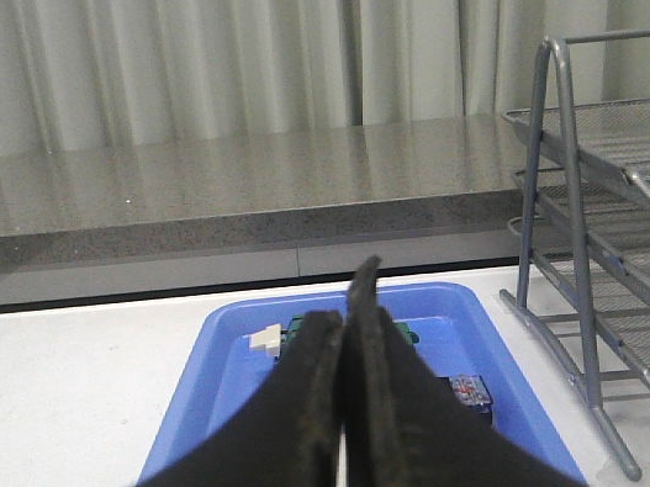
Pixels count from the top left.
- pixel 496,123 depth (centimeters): 110.9
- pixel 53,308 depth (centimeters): 74.7
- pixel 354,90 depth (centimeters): 122.5
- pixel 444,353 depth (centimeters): 54.6
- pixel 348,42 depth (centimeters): 119.1
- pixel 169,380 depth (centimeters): 56.3
